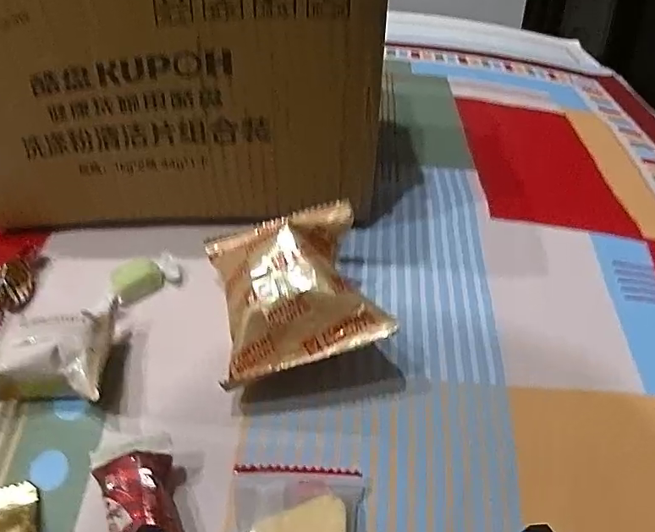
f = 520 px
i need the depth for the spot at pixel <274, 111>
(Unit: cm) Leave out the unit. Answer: 22.9
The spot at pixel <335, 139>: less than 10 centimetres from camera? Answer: No.
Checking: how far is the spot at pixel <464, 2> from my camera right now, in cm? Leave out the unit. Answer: 127.2
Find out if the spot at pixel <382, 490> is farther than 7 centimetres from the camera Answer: Yes.
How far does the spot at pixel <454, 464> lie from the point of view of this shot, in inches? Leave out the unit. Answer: 6.8
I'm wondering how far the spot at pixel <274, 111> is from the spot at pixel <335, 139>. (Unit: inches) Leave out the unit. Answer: 1.2
